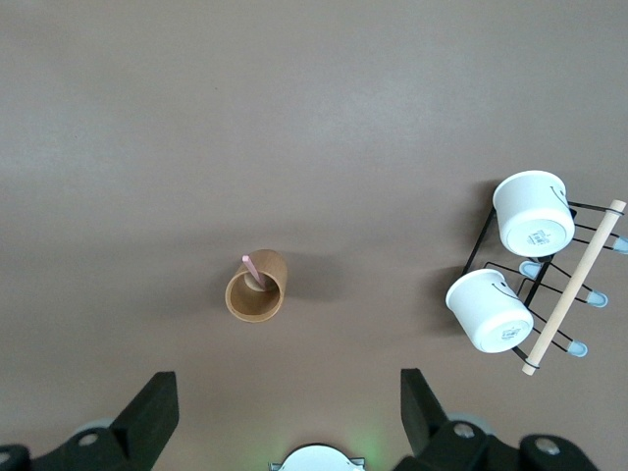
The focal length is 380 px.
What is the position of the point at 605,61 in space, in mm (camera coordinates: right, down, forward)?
(446, -271, 580)

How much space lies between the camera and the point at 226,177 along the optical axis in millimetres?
624

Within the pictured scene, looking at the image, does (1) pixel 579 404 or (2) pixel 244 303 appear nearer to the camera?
(2) pixel 244 303

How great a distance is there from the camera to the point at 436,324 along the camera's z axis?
0.68 m

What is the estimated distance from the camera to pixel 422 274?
0.66 m

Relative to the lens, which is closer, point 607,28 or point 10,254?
point 607,28

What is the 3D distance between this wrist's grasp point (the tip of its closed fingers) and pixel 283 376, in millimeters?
573

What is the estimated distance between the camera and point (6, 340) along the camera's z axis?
686mm

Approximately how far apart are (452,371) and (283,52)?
0.62m

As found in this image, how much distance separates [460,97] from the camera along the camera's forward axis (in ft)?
1.95

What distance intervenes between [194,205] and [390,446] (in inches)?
22.90

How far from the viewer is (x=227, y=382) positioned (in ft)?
2.31

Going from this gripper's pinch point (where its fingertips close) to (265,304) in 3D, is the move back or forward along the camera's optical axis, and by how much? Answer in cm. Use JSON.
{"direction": "forward", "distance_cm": 42.6}

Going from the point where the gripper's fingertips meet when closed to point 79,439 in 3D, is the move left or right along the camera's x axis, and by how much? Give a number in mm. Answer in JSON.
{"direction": "left", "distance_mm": 53}

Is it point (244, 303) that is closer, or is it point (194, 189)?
point (244, 303)

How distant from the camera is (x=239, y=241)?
647 mm

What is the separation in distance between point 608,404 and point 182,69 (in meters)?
0.95

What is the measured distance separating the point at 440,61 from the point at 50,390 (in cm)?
89.9

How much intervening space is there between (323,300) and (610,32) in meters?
0.61

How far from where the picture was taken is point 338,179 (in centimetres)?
62.4

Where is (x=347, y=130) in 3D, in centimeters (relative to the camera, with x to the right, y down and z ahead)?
(5.0, -17.0, 60.8)

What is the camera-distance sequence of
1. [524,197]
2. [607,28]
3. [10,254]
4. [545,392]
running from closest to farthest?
[524,197]
[607,28]
[10,254]
[545,392]

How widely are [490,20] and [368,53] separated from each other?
0.19 metres

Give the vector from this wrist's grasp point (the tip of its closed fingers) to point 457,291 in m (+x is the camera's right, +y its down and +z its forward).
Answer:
(0.219, 0.021, 0.394)

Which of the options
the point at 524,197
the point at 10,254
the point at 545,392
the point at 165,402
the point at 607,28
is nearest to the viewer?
the point at 165,402

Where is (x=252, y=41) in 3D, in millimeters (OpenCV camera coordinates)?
(-98, -301, 581)

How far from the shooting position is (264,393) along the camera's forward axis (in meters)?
0.71
